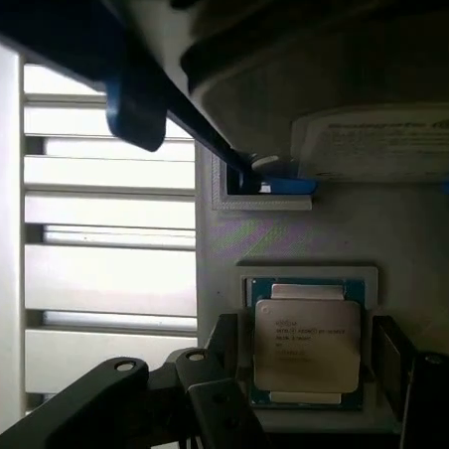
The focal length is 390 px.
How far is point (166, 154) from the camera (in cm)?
17.2
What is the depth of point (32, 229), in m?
0.179
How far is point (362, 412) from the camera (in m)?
0.158
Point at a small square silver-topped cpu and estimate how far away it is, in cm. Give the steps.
Pixel: (307, 339)
Edge pixels: (254, 343), (360, 347)
Span in pixels = sqrt((360 - 254)^2 + (347 - 343)^2) = 106 px
Physical span: about 4.1 cm
Distance from the camera = focal length * physical span / span in pixels = 390 * 4.1 / 106 = 15.1 cm
